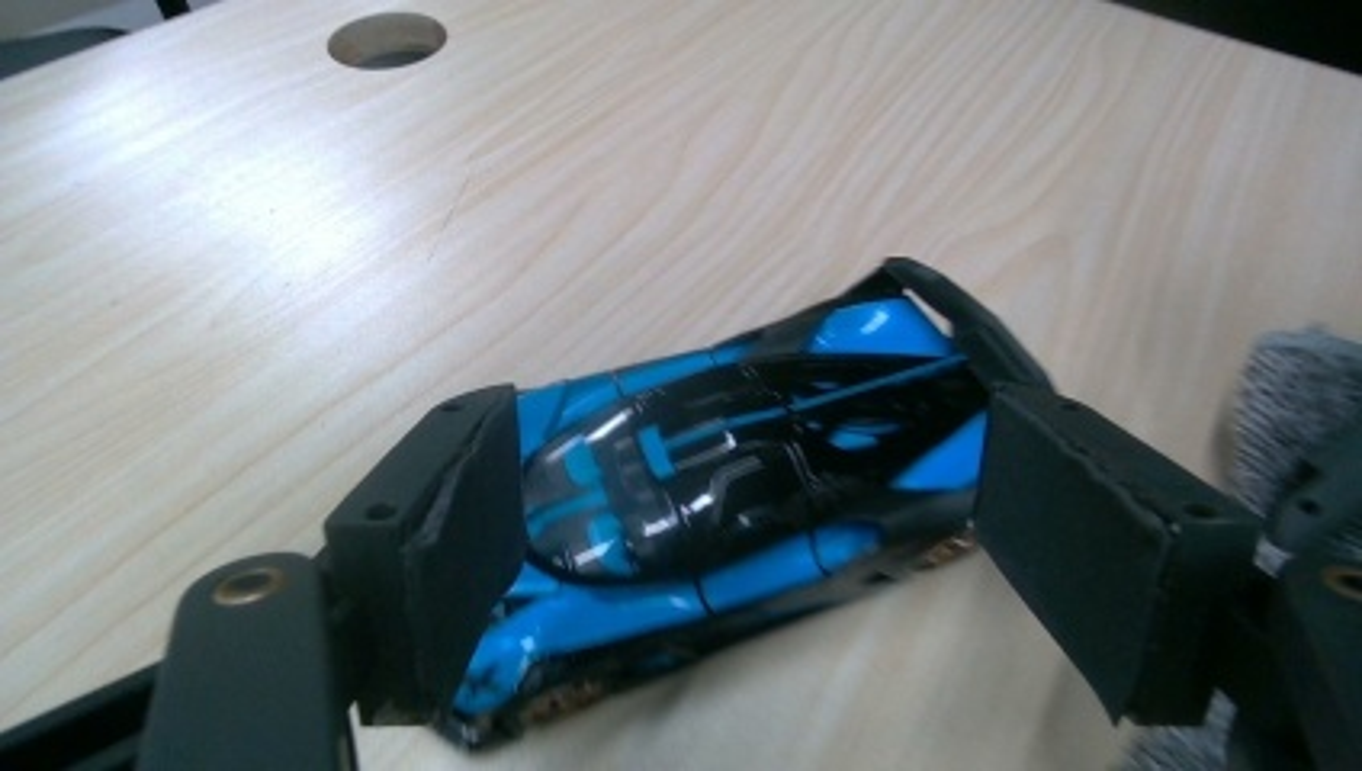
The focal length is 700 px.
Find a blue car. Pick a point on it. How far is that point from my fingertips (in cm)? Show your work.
Where the fingertips would meet: at (744, 425), depth: about 11.2 cm
Blue car: at (750, 473), depth: about 14.0 cm
Forward = object depth - fingertip depth = 14.0 - 11.2 = 2.8 cm
Right of the fingertips: about 0.4 cm
Down from the fingertips: about 1.1 cm
Total distance = sqrt(forward^2 + right^2 + down^2) = sqrt(2.8^2 + 0.4^2 + 1.1^2) = 3.0 cm
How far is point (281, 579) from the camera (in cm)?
6.7
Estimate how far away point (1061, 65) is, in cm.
30.3
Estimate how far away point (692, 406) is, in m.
0.15
